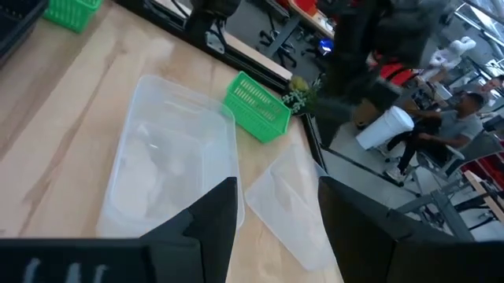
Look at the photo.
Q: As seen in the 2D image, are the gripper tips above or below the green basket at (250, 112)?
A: below
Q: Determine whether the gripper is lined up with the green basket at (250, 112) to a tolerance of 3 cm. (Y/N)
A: N
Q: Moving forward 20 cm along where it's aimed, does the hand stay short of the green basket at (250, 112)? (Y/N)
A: Y
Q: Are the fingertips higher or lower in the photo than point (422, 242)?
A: higher
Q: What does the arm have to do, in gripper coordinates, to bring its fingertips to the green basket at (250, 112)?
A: 1.4 cm to the left, 6.8 cm down, 40.4 cm forward
